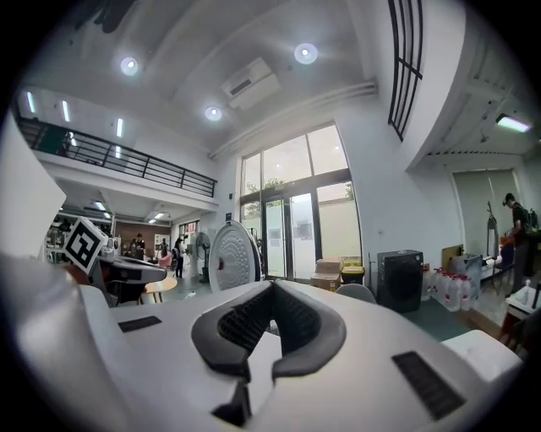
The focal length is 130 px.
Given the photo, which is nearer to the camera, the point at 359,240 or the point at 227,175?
the point at 359,240

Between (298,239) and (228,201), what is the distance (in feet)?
9.500

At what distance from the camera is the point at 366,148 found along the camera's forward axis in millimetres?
2442

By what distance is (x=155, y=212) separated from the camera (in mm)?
4316

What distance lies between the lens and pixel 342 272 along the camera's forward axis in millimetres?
2206

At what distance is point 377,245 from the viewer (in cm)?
216.5

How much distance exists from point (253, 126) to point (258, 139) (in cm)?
51.9

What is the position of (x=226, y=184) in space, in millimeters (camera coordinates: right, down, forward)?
(-1871, -1388, 4807)

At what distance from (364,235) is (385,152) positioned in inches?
78.99

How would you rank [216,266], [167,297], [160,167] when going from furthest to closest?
[160,167] > [167,297] > [216,266]

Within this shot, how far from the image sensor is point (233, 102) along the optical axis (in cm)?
302.2

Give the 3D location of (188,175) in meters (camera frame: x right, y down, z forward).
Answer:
(-3.110, -1.605, 4.097)

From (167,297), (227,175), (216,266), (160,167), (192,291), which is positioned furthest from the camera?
(227,175)

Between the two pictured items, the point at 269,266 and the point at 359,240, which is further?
the point at 269,266

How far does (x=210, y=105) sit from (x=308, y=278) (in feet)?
20.198

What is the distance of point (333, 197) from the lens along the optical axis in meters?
3.038

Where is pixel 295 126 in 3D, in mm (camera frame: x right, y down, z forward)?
(708, -2991, 3590)

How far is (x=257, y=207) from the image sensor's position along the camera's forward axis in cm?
423.8

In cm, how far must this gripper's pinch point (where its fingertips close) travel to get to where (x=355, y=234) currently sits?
317.2

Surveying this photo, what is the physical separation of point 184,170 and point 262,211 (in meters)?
3.287

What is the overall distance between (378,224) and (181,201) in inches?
214.84

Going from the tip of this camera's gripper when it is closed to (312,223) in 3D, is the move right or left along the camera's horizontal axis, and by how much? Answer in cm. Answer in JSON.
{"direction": "right", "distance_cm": 101.1}

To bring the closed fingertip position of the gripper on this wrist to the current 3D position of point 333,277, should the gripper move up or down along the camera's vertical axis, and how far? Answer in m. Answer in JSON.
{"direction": "down", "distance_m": 0.998}

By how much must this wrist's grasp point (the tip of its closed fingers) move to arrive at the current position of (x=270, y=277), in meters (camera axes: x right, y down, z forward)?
(-0.069, 1.672, 3.526)

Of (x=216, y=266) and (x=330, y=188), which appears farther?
(x=330, y=188)

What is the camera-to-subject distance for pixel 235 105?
312.0 centimetres

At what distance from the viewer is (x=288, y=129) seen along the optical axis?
12.097ft
